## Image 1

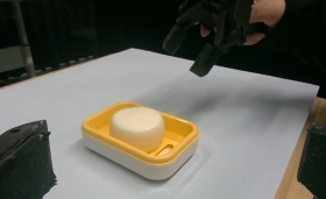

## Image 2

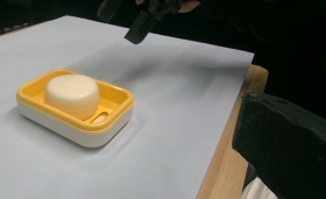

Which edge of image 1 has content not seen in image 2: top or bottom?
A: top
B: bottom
A
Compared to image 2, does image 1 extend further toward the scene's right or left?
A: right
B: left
B
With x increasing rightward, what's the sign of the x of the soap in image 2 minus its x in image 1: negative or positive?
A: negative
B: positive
A
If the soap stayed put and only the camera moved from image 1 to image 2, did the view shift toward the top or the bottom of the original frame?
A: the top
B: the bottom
B
